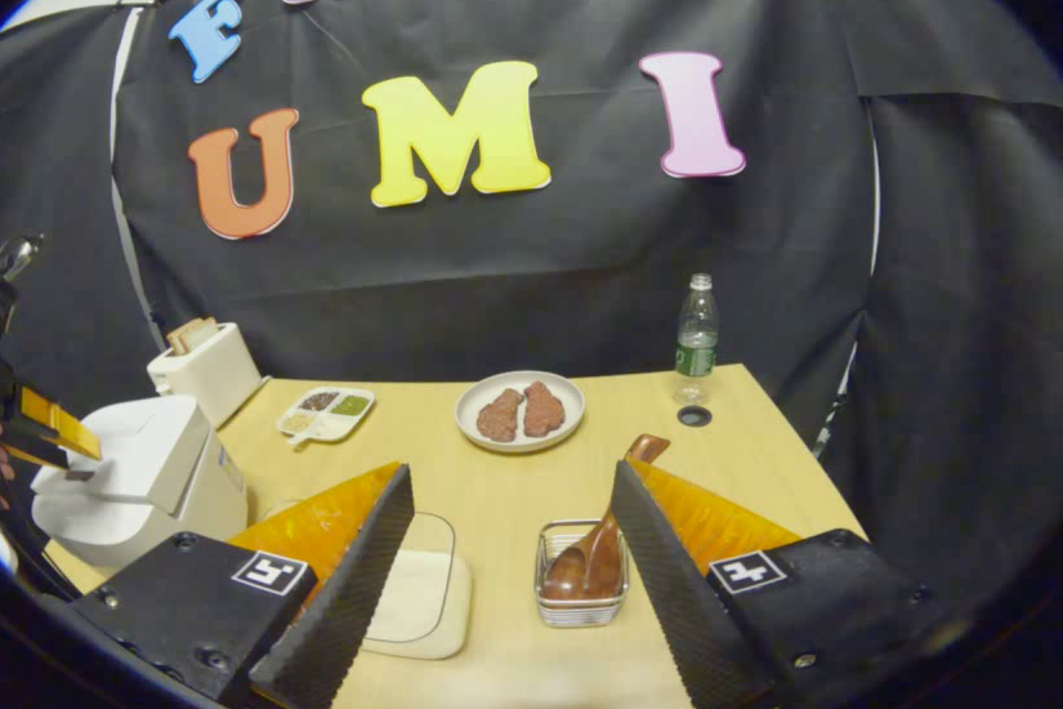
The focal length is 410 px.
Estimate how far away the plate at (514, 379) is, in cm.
63.1
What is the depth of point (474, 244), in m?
0.78
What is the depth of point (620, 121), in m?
0.69
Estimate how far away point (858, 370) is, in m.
0.72
